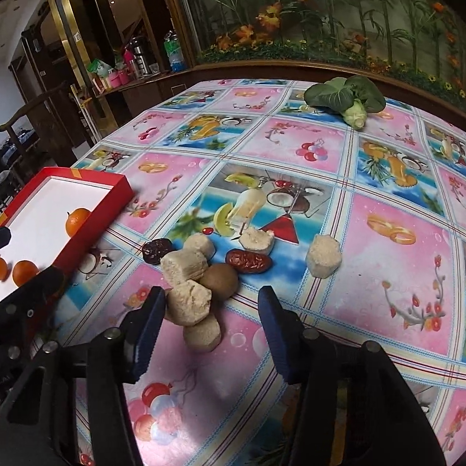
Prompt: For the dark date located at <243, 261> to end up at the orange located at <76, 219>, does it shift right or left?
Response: Left

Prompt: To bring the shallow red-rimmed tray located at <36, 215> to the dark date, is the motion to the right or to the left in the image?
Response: Right

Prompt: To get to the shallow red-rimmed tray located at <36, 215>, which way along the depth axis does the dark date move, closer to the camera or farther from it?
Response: Farther

